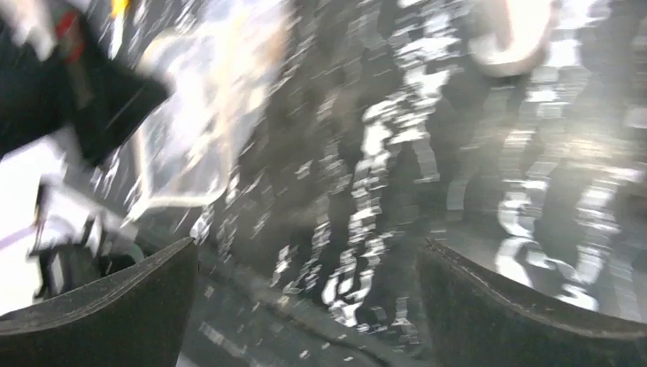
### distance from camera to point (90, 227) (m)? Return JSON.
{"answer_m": 0.608}

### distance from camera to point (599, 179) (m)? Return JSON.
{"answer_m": 0.283}

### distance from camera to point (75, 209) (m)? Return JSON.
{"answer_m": 0.638}

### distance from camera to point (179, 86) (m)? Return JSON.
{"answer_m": 0.518}

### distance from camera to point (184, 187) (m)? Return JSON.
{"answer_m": 0.502}

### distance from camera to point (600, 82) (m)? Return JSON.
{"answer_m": 0.288}

